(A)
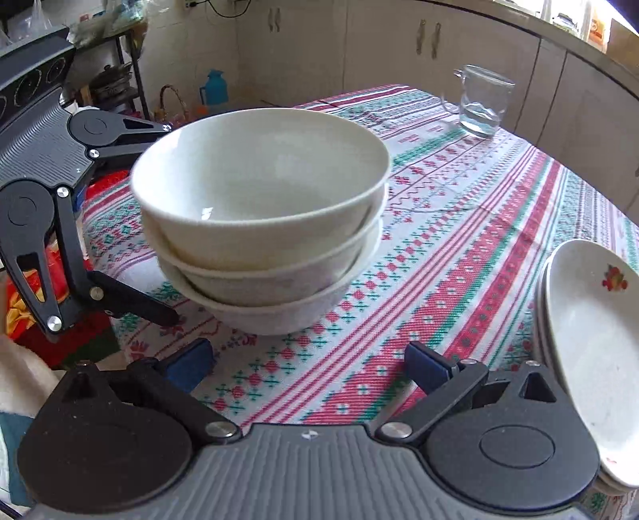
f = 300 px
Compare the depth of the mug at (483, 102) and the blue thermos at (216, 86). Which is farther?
the blue thermos
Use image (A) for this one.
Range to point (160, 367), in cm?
approx. 9.2 centimeters
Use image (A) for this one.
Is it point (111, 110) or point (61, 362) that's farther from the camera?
point (111, 110)
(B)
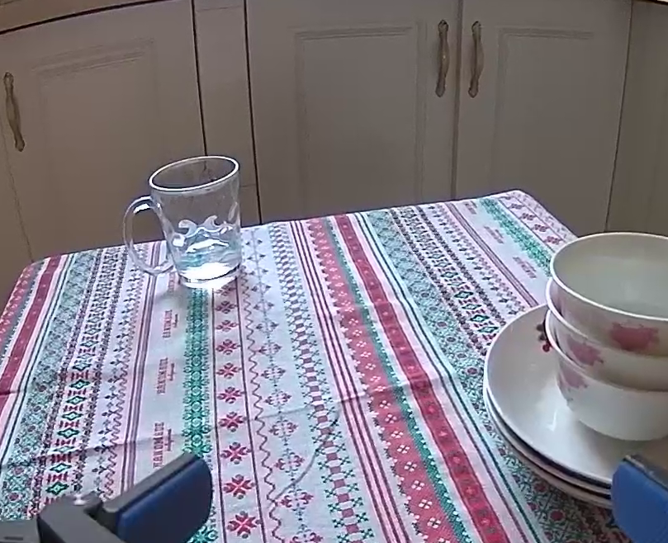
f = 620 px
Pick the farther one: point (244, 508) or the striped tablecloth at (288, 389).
the striped tablecloth at (288, 389)
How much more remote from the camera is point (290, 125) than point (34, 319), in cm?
approx. 57.6 centimeters
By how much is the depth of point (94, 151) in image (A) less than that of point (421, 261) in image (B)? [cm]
42.0 centimeters
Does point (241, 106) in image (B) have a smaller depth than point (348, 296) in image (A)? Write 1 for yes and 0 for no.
0
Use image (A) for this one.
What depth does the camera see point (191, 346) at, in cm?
approx. 11.9 centimeters
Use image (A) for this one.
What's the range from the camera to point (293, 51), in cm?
approx. 117.0 centimeters
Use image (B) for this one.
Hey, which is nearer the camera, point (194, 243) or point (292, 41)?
point (194, 243)
